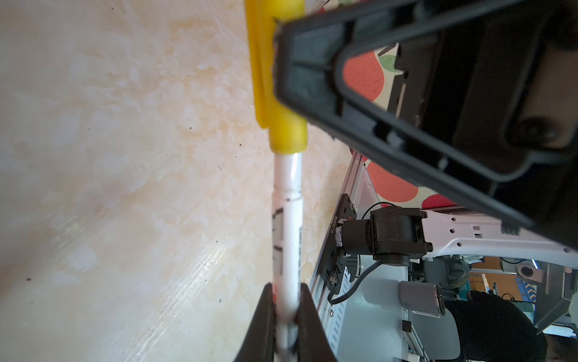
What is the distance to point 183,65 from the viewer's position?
220 millimetres

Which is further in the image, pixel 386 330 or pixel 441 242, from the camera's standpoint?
pixel 386 330

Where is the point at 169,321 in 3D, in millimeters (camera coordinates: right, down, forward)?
(-95, 113, 168)

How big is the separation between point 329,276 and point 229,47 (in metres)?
0.371

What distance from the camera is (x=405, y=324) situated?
2.097ft

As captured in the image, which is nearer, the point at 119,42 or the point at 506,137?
the point at 506,137

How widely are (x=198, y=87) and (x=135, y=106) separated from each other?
0.236 ft

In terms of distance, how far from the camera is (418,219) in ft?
1.035

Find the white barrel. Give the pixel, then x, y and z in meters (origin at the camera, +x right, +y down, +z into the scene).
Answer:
[287, 219], at (0.001, 0.013, 0.065)

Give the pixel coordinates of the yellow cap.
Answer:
(288, 133)

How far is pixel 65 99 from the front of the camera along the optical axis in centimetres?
14.4

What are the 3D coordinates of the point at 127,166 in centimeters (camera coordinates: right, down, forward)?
(-12.8, -0.7, 16.5)

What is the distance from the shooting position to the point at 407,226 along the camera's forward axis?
12.49 inches

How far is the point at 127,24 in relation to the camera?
0.184 m

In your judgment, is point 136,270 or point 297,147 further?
point 136,270

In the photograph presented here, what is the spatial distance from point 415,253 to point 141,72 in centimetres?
40.0

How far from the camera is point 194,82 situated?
227mm

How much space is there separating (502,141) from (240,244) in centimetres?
22.7

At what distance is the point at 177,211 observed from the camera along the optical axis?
7.42 inches
